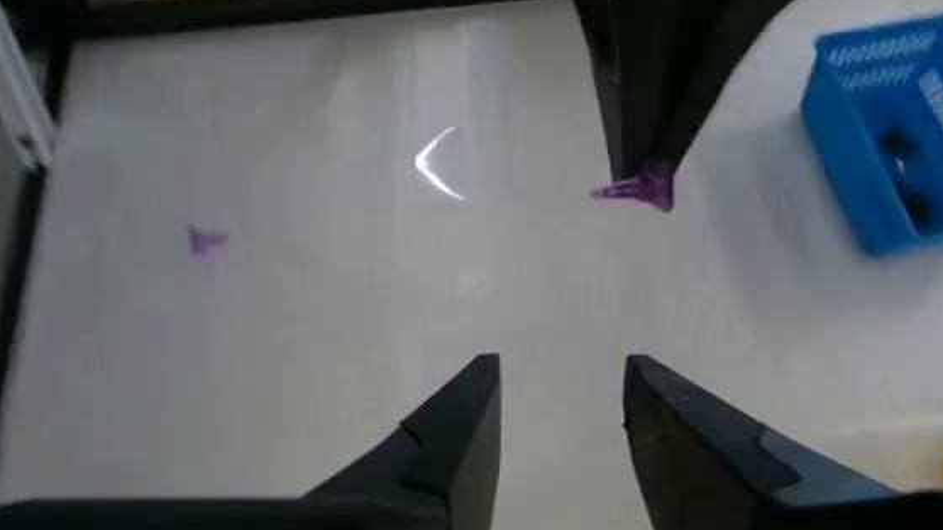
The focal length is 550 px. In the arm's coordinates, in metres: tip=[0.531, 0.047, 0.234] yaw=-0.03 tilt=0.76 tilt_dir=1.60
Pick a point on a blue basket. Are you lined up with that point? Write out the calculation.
Blue basket: pixel (942, 154)
Where the gripper would land if lowered vertically: (564, 479)
Offset right in the picture ≈ 0.270 m
Offset up in the picture ≈ 0.214 m
Picture right, in the arm's axes = (cos(yaw), sin(yaw)) = (cos(-0.03), sin(-0.03)) = (1.000, -0.030)
Picture up, in the arm's axes = (-sin(yaw), cos(yaw)) = (0.030, 1.000)
Move = offset right * picture right + offset up * picture up = 0.270 * (1.000, -0.030) + 0.214 * (0.030, 1.000) = (0.276, 0.206) m
Target = tip + move = (0.531, 0.047) + (0.276, 0.206) = (0.807, 0.253) m
Distance to move = sqrt(0.276^2 + 0.206^2) = 0.344 m
Lined up (within 0.02 m)? 0.344 >= 0.02, so no
